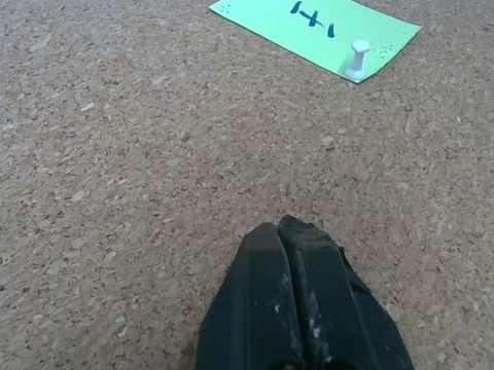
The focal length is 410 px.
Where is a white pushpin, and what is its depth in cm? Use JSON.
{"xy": [355, 72], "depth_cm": 14.5}
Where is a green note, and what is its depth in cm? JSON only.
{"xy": [291, 10], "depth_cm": 16.9}
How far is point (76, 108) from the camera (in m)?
0.128
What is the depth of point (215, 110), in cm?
13.1
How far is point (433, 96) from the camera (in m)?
0.142
